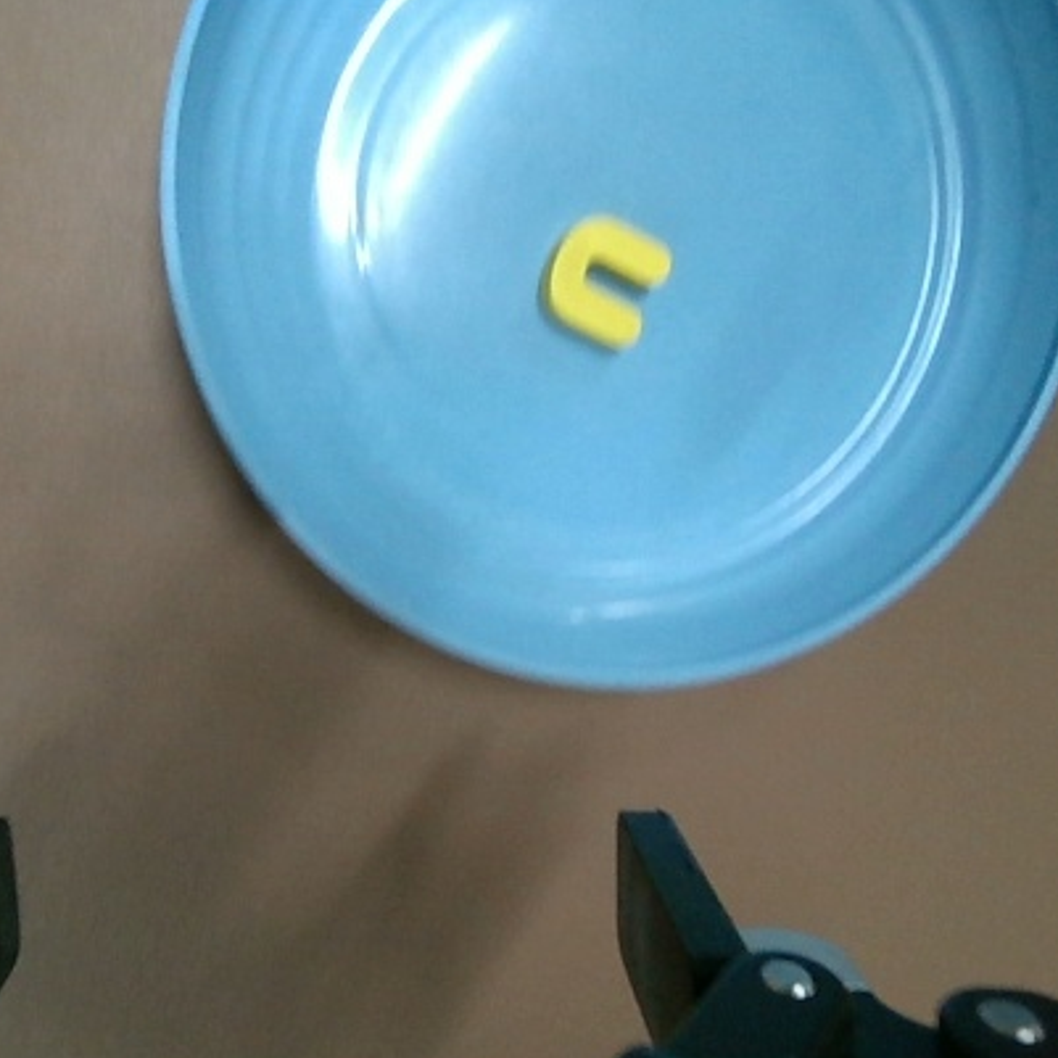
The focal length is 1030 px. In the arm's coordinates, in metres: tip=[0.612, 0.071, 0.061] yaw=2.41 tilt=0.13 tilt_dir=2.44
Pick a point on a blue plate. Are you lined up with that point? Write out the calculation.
Blue plate: at (325, 402)
Going straight down, the gripper lands at: (297, 693)
Offset right in the picture: about 0.006 m
Offset up in the picture: about 0.065 m
Picture right, in the arm's axes = (cos(yaw), sin(yaw)) = (cos(2.41), sin(2.41)) = (-0.744, 0.668)
Picture up, in the arm's axes = (-sin(yaw), cos(yaw)) = (-0.668, -0.744)
Move = offset right * picture right + offset up * picture up = 0.006 * (-0.744, 0.668) + 0.065 * (-0.668, -0.744) = (-0.048, -0.044) m
Target = tip + move = (0.612, 0.071) + (-0.048, -0.044) = (0.564, 0.027) m
Length of the move = sqrt((-0.048)^2 + (-0.044)^2) = 0.065 m
Lined up (within 0.02 m)? 0.065 >= 0.02, so no
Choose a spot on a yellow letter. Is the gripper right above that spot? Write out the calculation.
Yellow letter: at (573, 280)
Going straight down, the gripper lands at: (297, 693)
Offset right in the picture: about 0.059 m
Offset up in the picture: about 0.090 m
Picture right, in the arm's axes = (cos(yaw), sin(yaw)) = (cos(2.41), sin(2.41)) = (-0.744, 0.668)
Picture up, in the arm's axes = (-sin(yaw), cos(yaw)) = (-0.668, -0.744)
Move = offset right * picture right + offset up * picture up = 0.059 * (-0.744, 0.668) + 0.090 * (-0.668, -0.744) = (-0.104, -0.028) m
Target = tip + move = (0.612, 0.071) + (-0.104, -0.028) = (0.508, 0.043) m
Length of the move = sqrt((-0.104)^2 + (-0.028)^2) = 0.108 m
Lined up (within 0.02 m)? 0.108 >= 0.02, so no
